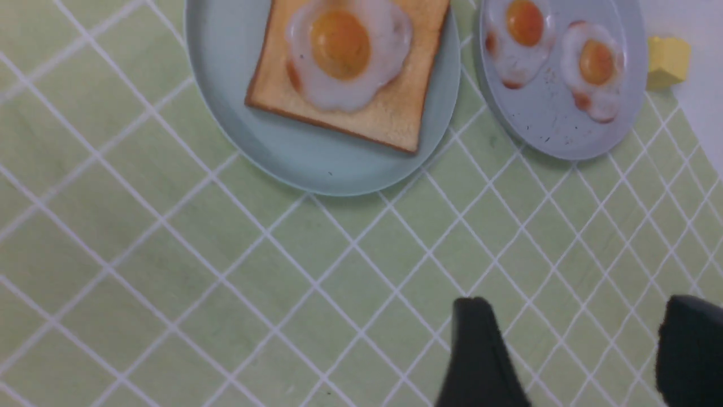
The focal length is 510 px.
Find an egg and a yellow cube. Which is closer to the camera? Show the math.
Egg: at (344, 51), depth ≈ 31.0 cm
Yellow cube: at (667, 60), depth ≈ 47.0 cm
Compare the depths: 31.0 < 47.0
Closer to the camera: egg
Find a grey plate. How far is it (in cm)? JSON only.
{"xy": [553, 124], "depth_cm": 44.9}
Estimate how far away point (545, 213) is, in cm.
44.6
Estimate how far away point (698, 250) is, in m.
0.534
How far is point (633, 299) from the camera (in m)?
0.487
